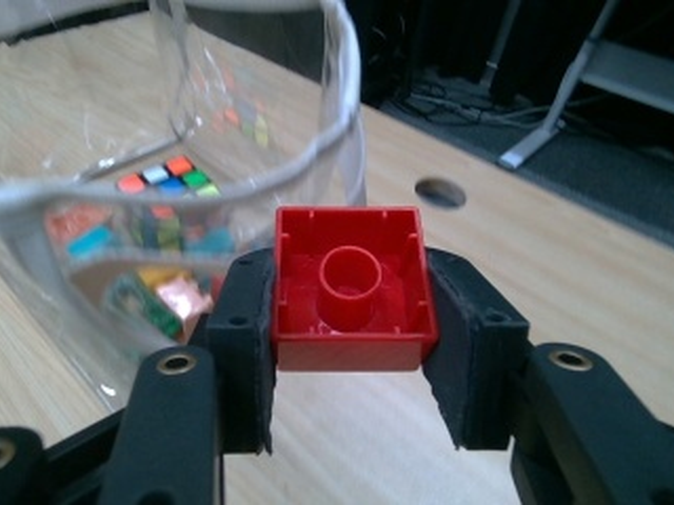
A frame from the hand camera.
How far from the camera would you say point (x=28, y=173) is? 0.382m
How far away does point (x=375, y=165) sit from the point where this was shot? 0.467m
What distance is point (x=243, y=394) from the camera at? 0.071m
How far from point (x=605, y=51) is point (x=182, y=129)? 1.785m
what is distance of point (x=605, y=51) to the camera 1.703m
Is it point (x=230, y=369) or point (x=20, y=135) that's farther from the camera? point (x=20, y=135)
